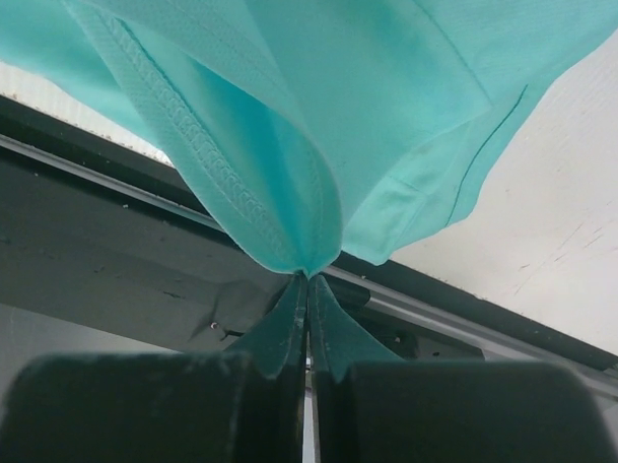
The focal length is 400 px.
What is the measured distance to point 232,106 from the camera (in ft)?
0.407

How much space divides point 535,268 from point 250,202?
242mm

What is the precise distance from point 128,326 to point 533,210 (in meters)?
0.302

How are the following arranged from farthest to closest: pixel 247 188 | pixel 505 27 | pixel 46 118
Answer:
pixel 46 118 > pixel 505 27 > pixel 247 188

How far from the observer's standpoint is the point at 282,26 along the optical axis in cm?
15.8

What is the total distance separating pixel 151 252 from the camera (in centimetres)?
25.9

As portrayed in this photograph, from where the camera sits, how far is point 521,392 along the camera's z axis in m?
0.031

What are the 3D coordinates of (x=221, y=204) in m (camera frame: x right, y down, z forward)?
(-0.028, -0.009, 0.130)

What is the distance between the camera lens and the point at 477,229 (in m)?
0.260

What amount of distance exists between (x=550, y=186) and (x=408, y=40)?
135mm

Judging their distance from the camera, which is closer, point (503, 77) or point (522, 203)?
point (503, 77)

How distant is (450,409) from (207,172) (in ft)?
0.355

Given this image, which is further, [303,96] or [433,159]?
[433,159]

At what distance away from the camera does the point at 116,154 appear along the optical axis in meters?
0.219

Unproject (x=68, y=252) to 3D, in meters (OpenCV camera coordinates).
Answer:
(-0.156, 0.014, 0.255)

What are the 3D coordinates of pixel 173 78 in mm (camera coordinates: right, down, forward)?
(-40, -45, 116)

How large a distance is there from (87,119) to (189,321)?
6.46 inches

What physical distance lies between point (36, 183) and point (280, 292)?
0.167 m

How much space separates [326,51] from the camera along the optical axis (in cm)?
16.8

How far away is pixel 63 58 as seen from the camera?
16.9 cm

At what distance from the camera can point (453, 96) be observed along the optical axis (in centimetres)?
18.5

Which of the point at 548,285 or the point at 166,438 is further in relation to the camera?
the point at 548,285

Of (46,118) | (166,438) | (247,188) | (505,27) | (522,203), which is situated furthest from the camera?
(522,203)
